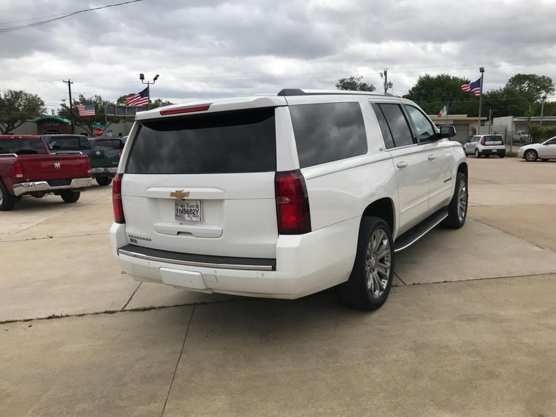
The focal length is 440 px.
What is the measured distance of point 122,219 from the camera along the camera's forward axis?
3.86m

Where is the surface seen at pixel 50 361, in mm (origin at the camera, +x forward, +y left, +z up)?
(3426, 1767, -1185)

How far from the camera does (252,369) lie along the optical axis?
10.4ft

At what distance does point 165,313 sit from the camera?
13.9 feet

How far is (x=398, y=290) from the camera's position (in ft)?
14.7

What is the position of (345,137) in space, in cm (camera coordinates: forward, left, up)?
(376, -57, 61)

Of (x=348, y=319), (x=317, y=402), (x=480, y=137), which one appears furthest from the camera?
(x=480, y=137)

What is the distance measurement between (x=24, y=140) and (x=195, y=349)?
1047cm

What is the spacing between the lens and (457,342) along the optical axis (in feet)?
11.0

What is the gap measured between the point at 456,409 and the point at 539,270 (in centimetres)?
302

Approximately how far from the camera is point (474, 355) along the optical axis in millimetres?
3170

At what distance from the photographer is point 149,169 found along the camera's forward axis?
142 inches

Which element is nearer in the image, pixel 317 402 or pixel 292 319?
pixel 317 402

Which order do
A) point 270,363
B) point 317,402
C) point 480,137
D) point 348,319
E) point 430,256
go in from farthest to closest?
point 480,137
point 430,256
point 348,319
point 270,363
point 317,402

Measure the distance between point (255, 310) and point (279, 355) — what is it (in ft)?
2.98

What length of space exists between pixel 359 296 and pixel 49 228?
6.81 meters

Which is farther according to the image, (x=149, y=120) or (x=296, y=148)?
(x=149, y=120)

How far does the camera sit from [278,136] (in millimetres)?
3090

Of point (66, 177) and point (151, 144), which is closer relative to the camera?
point (151, 144)

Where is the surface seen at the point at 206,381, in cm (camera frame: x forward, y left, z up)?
(302, 49, -119)

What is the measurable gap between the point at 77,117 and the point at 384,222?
75.3 m

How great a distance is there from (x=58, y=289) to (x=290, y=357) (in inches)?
122

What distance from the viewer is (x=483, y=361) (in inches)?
121
